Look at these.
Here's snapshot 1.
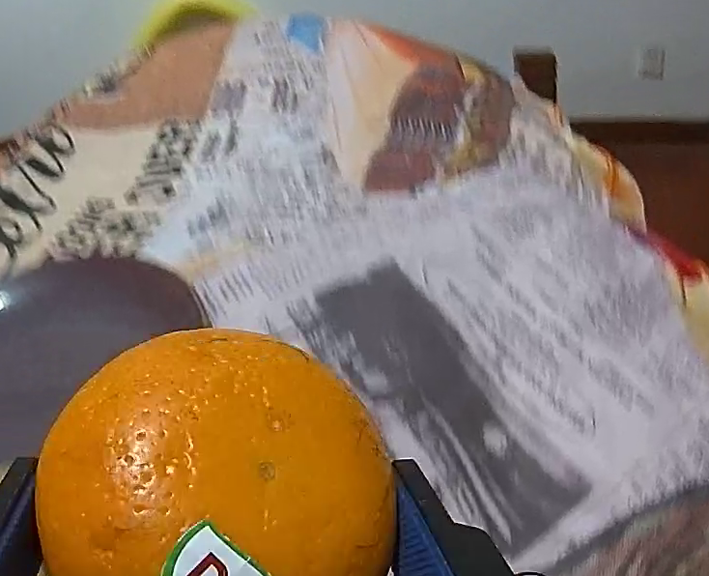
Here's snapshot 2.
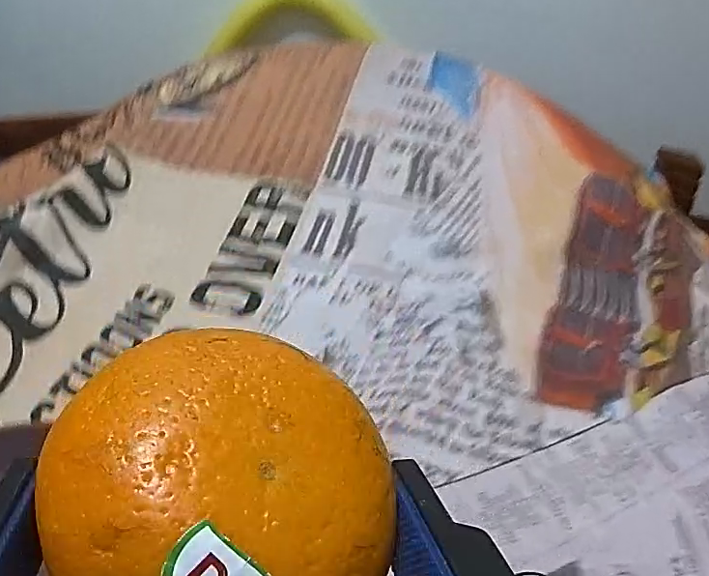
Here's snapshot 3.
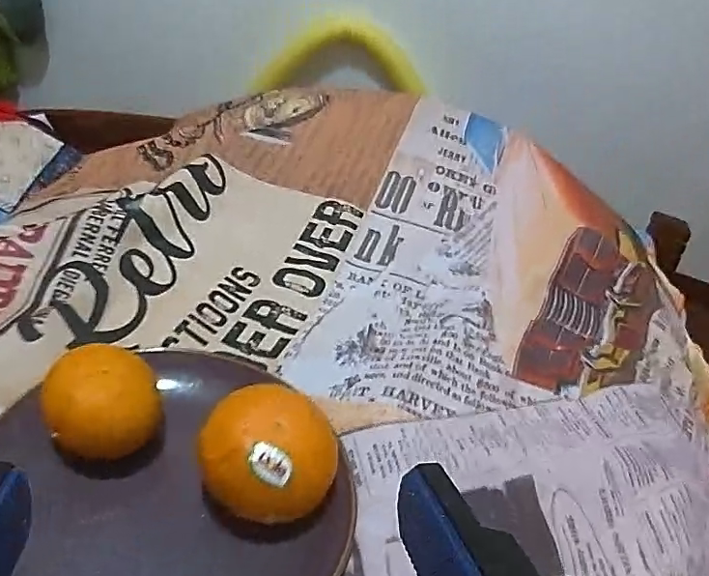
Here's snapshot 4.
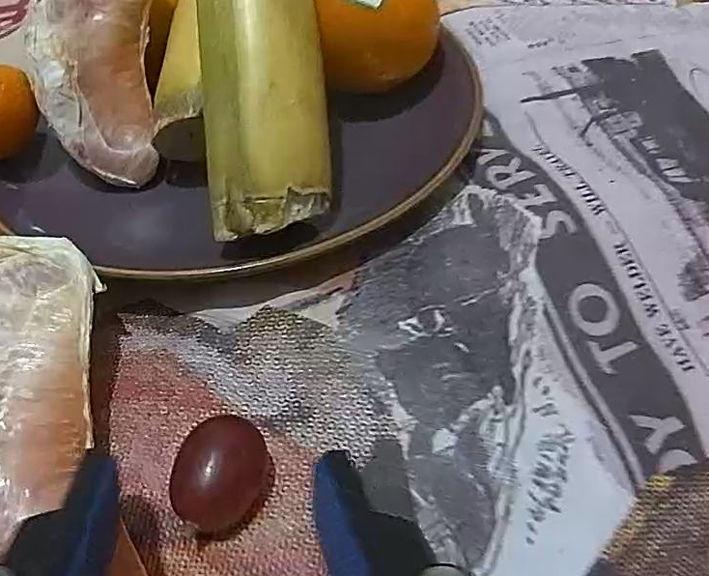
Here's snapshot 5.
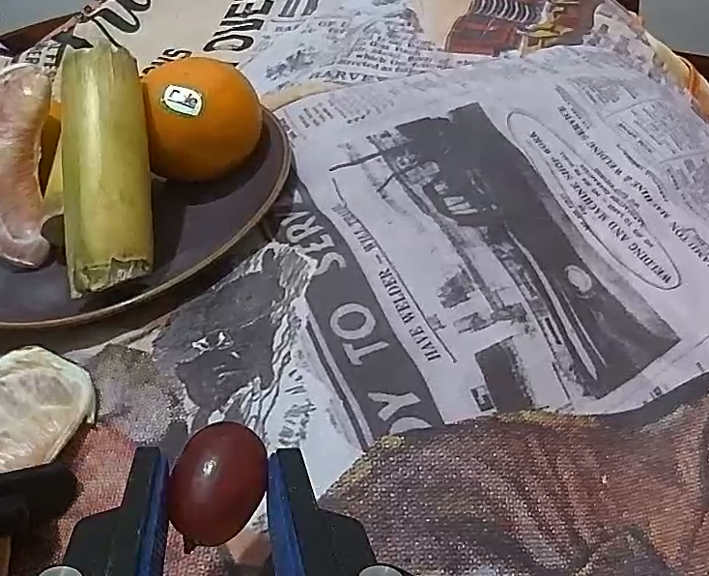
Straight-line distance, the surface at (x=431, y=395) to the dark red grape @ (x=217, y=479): 9.4 centimeters.
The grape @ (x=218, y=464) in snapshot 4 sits 11.8 centimeters from the camera.
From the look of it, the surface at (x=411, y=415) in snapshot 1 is 25.7 centimeters from the camera.
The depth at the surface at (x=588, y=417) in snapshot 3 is 37.7 centimeters.
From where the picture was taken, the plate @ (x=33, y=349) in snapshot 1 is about 30.0 centimeters away.
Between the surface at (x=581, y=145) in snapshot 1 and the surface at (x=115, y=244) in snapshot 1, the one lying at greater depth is the surface at (x=581, y=145) in snapshot 1.
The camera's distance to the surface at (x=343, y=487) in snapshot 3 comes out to 28.8 centimeters.
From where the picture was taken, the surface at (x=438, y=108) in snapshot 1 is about 53.7 centimeters away.
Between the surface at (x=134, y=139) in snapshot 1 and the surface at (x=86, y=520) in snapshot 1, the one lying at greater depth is the surface at (x=134, y=139) in snapshot 1.
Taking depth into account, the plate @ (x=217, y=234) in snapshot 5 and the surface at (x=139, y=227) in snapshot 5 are 3.8 centimeters apart.
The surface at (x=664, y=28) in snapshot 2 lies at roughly 116.9 centimeters from the camera.
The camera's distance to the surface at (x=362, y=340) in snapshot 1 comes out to 29.3 centimeters.
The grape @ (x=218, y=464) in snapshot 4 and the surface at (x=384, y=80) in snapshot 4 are 14.8 centimeters apart.
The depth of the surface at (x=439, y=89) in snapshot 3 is 143.4 centimeters.
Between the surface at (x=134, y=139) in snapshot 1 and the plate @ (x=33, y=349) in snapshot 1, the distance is 29.1 centimeters.
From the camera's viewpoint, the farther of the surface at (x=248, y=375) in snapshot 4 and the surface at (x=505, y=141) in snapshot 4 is the surface at (x=505, y=141) in snapshot 4.
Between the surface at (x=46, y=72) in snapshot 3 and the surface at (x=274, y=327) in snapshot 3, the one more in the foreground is the surface at (x=274, y=327) in snapshot 3.
